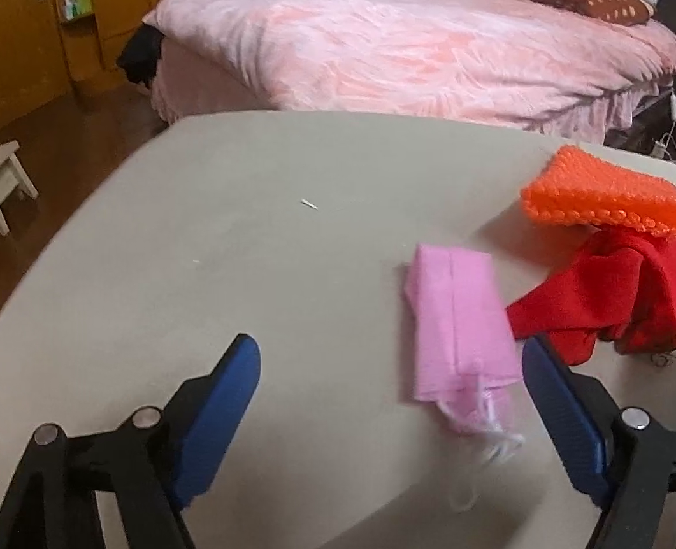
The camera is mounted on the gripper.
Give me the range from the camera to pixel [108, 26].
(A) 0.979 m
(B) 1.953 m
(B) 1.953 m

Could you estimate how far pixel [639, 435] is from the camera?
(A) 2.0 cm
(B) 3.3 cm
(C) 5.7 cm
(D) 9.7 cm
(C) 5.7 cm

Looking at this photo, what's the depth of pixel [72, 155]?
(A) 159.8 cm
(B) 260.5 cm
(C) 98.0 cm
(A) 159.8 cm

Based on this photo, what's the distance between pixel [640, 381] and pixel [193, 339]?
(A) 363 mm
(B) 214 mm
(B) 214 mm

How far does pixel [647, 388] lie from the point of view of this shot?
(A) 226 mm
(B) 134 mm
(B) 134 mm

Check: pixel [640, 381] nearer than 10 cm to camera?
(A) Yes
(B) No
(B) No

